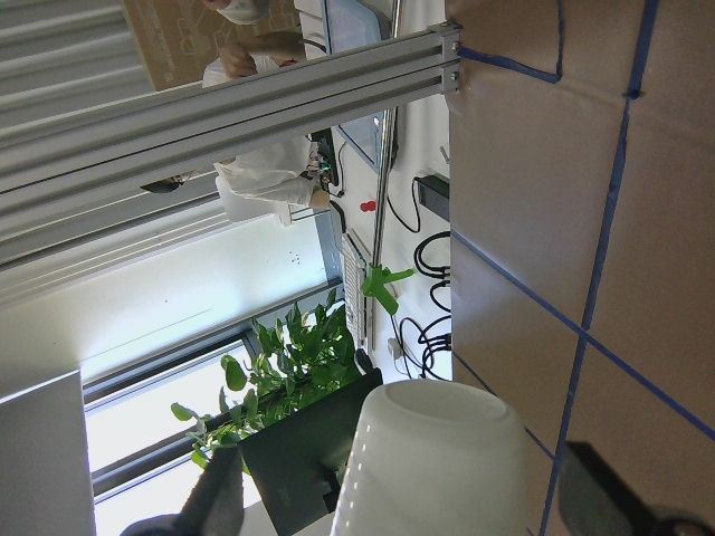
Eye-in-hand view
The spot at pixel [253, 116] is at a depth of 477mm.
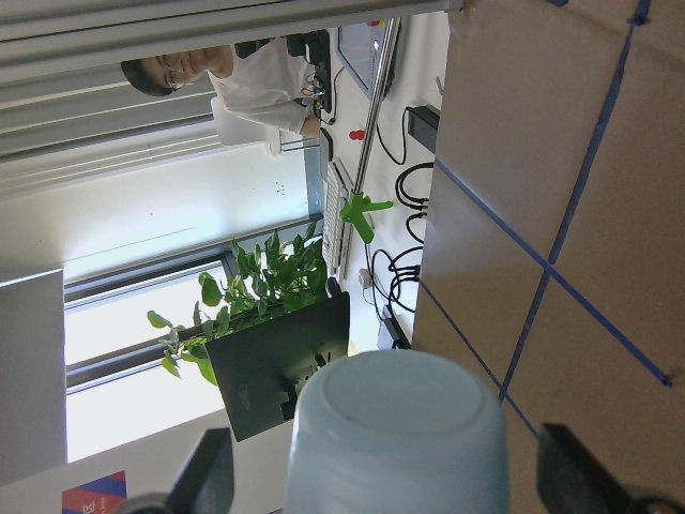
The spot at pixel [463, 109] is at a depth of 598mm.
